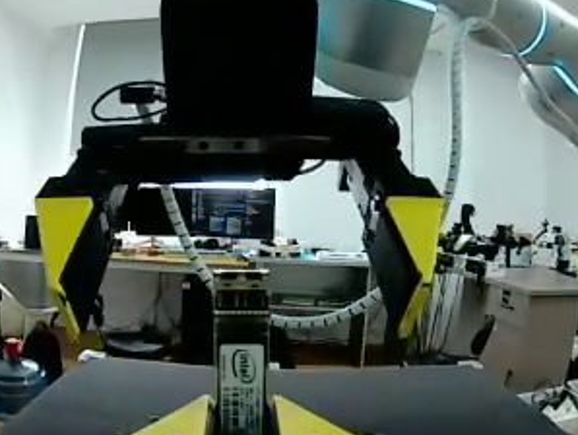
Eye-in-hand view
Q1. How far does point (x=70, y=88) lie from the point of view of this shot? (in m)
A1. 2.869 meters

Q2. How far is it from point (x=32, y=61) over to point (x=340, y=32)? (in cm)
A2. 328.7 centimeters

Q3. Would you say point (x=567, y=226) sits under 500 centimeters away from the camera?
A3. Yep

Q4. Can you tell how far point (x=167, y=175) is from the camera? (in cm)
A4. 17.2 centimeters

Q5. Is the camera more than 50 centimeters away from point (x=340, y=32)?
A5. Nope

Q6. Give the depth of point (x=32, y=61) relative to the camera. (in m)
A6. 2.609 meters

